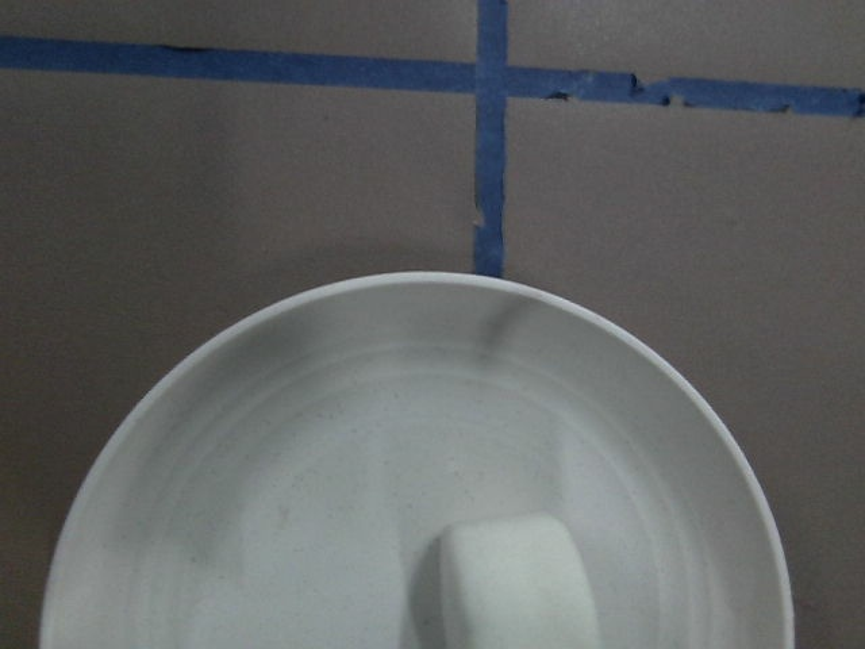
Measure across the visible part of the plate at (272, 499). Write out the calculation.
True size ≈ 16.8 cm
Edge pixels: (97, 461), (745, 461)
Apparent size = 745 - 97 = 648 px
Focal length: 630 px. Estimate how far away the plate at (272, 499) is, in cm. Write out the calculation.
Depth = focal length · true size / apparent size = 630 · 16.8 / 648 = 16.3 cm
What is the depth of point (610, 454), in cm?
18.5
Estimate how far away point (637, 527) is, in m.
0.186
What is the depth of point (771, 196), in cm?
20.3
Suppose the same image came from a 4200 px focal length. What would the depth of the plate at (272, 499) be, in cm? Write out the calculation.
Depth = focal length · true size / apparent size = 4200 · 16.8 / 648 = 108.9 cm
